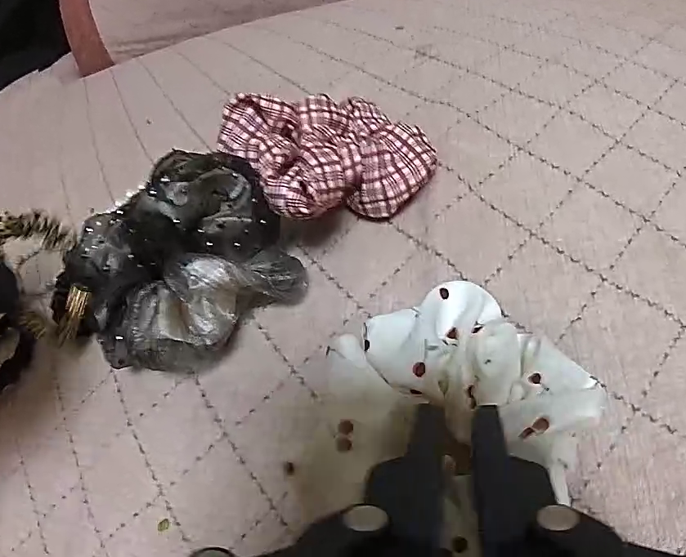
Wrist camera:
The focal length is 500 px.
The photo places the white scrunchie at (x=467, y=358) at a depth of 13 centimeters.
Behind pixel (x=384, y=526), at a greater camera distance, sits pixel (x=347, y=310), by 11 centimeters.
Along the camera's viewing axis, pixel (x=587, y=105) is 22 centimeters out.
